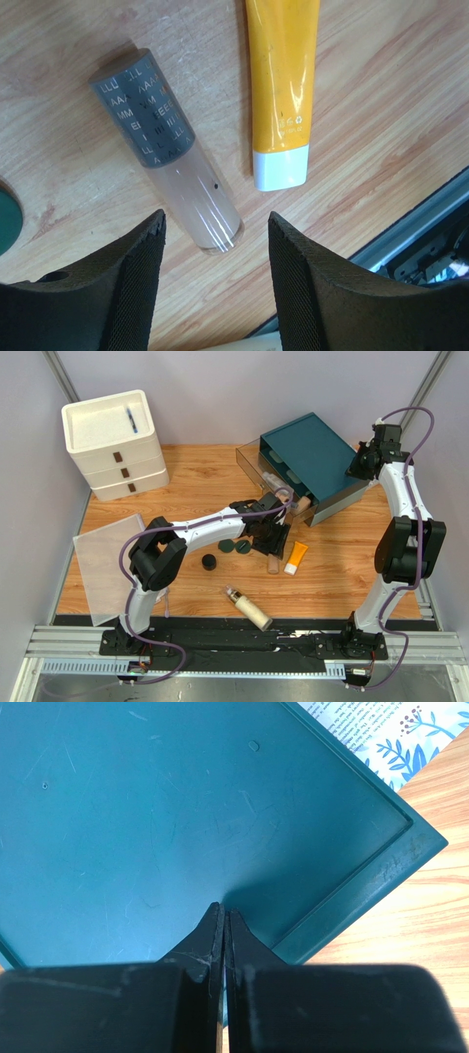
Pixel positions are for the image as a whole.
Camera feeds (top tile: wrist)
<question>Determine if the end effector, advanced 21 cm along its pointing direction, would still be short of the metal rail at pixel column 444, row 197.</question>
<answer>no</answer>
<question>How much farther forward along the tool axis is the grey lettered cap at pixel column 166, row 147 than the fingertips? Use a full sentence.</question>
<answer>Only counting the approach direction, the grey lettered cap at pixel column 166, row 147 is forward of the fingertip plane by 2.1 cm.</answer>
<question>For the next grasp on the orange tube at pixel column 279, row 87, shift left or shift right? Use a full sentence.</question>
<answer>In the photo, the orange tube at pixel column 279, row 87 is found to the right of the gripper.</answer>
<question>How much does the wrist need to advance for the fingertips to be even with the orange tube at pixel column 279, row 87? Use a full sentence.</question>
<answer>The along-axis distance from the fingertips to the orange tube at pixel column 279, row 87 works out to 6.1 cm.</answer>
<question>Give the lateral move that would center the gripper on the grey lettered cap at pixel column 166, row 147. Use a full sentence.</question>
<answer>The lateral shift required before the jaws line up with the grey lettered cap at pixel column 166, row 147 is 2.3 cm to the left.</answer>
